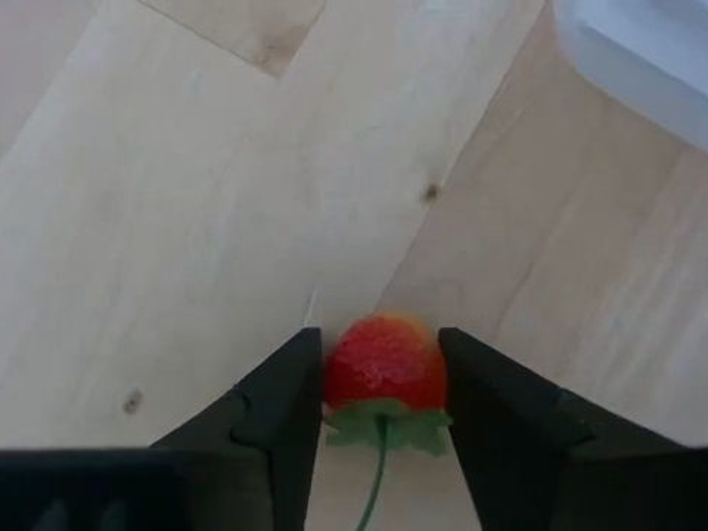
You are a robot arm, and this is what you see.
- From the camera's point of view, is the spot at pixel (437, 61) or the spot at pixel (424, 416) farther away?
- The spot at pixel (437, 61)
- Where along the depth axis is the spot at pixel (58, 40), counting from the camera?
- Approximately 10.8 centimetres
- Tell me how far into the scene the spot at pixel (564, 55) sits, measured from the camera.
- Approximately 11.4 centimetres
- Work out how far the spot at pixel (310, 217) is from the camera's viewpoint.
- Approximately 10.8 centimetres
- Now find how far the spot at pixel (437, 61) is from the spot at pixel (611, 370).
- Approximately 8.2 centimetres
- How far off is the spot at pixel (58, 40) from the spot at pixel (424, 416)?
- Approximately 11.6 centimetres
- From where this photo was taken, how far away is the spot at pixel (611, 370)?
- Approximately 10.9 centimetres
